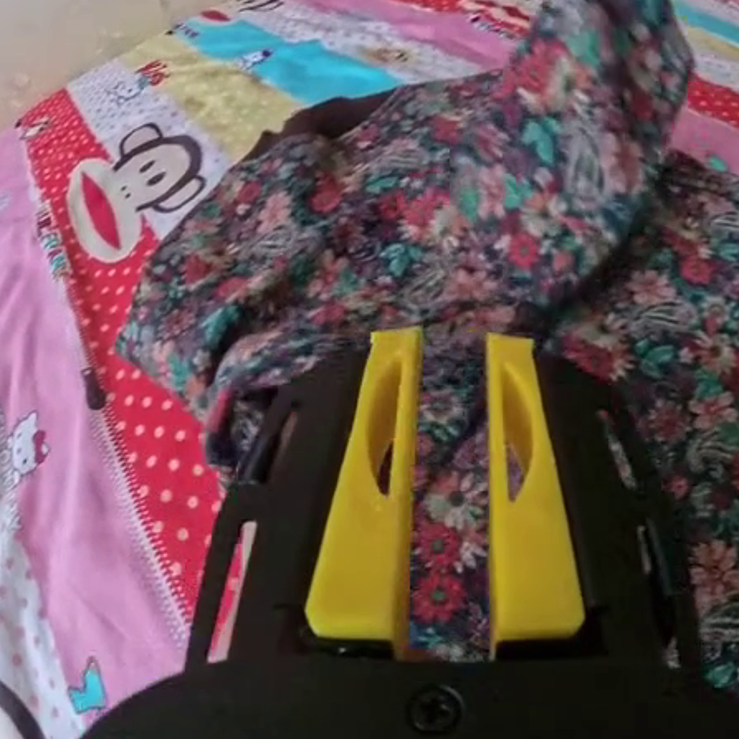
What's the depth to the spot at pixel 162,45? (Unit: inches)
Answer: 23.2
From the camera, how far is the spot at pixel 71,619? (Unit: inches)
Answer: 9.1
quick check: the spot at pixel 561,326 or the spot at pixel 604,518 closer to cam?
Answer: spot at pixel 604,518
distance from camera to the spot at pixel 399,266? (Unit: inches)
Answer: 10.9
